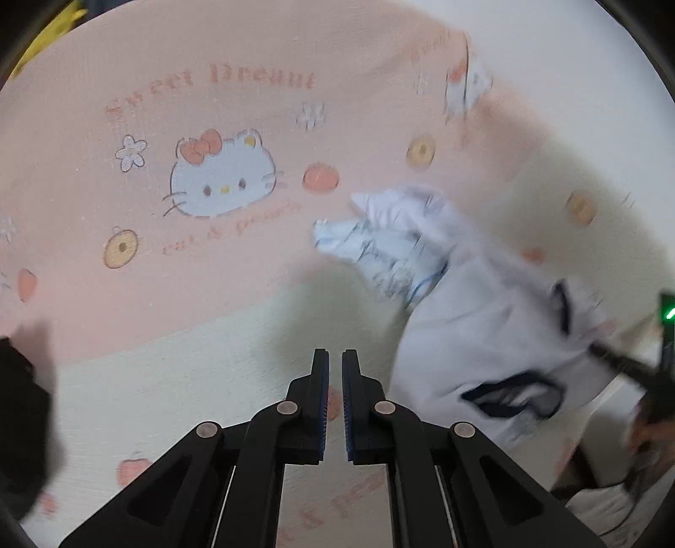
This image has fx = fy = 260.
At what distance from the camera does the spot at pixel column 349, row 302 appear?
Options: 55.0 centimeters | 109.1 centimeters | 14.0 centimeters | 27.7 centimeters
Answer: 27.7 centimeters
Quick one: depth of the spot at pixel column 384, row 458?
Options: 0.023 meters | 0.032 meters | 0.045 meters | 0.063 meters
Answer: 0.063 meters
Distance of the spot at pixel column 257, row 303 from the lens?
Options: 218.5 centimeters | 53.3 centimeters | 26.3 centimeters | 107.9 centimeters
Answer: 26.3 centimeters
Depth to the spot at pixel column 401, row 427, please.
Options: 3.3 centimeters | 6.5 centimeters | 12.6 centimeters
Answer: 6.5 centimeters
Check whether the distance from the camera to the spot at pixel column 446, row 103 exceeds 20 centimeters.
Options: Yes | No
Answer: Yes
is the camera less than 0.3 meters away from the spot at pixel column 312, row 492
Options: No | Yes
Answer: Yes
